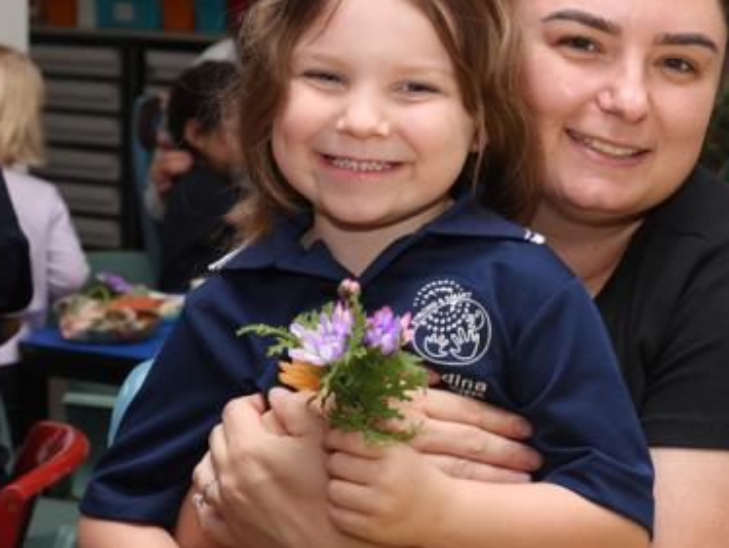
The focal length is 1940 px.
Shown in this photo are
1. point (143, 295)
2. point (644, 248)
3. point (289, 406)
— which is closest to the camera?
point (289, 406)

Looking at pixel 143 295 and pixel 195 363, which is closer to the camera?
pixel 195 363

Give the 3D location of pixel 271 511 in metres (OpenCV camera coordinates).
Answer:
(-0.07, 0.17, 1.37)

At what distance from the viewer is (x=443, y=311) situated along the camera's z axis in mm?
1436

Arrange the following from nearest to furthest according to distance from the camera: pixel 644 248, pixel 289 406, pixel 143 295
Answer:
pixel 289 406 → pixel 644 248 → pixel 143 295

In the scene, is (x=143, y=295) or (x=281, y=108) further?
(x=143, y=295)

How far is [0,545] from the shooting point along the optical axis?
2.18 meters

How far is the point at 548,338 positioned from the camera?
141cm

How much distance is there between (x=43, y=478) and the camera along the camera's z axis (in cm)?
224

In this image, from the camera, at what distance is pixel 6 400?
405 centimetres

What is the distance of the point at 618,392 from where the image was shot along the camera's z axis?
139 cm

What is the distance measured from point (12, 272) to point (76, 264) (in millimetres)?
1568

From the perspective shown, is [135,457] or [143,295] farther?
[143,295]

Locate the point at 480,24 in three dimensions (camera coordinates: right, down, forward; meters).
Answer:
(0.09, -0.19, 1.49)

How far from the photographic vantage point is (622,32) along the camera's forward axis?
1.54m

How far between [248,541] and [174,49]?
6468 millimetres

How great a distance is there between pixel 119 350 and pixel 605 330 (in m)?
2.17

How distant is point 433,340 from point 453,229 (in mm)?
91

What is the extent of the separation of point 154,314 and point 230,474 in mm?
2269

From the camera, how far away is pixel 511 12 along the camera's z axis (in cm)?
151

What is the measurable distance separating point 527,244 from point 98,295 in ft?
7.54

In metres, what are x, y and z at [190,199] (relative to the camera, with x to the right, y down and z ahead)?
(-0.37, -0.16, 4.20)

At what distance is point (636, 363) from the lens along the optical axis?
5.00ft
